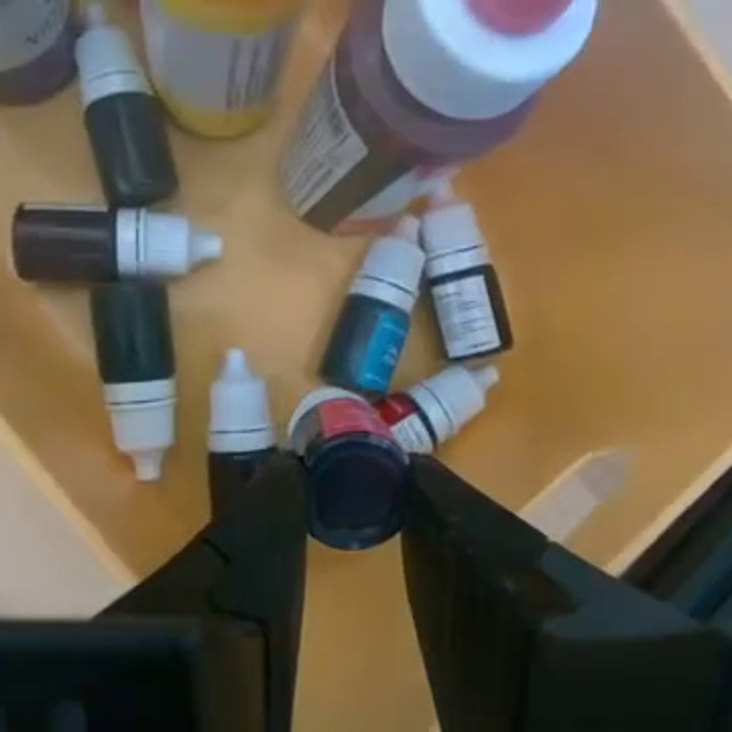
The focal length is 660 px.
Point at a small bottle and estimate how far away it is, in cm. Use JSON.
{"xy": [369, 336], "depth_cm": 16.5}
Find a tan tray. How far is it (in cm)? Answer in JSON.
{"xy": [649, 214], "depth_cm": 14.0}
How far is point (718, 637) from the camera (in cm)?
3.8
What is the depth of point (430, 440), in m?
0.171
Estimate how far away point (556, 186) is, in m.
0.160
